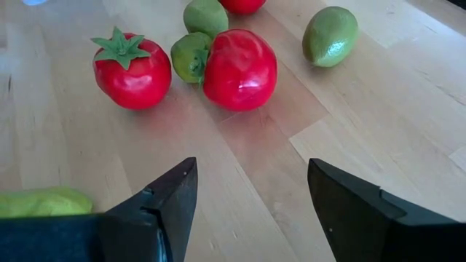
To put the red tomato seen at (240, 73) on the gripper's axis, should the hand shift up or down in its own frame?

To aim directly at the red tomato seen at (240, 73), the end effector must shift, in its own frame, up.

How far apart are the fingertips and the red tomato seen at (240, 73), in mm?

I'd put it at 98 millimetres.

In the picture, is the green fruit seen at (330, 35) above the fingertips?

Yes.

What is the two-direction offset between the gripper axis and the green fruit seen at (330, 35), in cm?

Shift 7.7 centimetres to the right and 6.2 centimetres up.

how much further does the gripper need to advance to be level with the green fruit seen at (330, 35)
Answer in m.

0.134 metres along the approach axis.

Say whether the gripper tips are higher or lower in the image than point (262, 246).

The gripper tips are higher in the image.

